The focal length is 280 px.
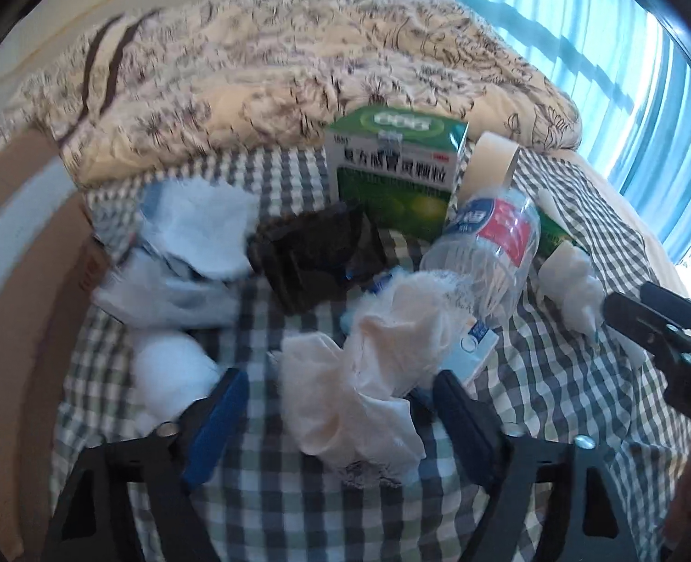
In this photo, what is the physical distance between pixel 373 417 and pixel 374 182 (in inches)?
5.89

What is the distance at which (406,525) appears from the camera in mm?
87

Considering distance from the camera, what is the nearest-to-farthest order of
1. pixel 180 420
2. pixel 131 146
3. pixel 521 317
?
1. pixel 180 420
2. pixel 521 317
3. pixel 131 146

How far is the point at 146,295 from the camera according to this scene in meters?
0.10

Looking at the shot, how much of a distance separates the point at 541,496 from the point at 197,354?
195mm

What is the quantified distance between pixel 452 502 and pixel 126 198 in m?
0.40

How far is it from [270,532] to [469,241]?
168mm

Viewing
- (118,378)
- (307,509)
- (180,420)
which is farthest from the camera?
(118,378)

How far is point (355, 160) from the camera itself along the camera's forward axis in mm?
177

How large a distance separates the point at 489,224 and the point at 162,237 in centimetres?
16.3

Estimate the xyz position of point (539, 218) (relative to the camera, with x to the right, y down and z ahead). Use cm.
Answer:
(13.5, -4.6, 16.1)

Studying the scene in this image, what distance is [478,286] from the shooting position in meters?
0.14

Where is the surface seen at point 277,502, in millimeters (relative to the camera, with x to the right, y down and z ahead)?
(-29, 97, 93)

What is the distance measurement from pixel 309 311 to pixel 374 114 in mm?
151

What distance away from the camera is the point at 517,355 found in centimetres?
14.2

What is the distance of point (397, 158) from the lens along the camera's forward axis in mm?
163

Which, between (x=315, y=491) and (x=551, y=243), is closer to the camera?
(x=315, y=491)

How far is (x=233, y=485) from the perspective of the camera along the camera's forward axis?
0.10 m

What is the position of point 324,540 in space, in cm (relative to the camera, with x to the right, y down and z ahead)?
(-0.8, 11.3, 8.5)

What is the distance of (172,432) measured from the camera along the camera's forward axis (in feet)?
0.20

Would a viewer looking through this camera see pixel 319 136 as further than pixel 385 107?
Yes

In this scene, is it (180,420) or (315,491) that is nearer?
(180,420)

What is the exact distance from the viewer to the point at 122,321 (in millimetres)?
104
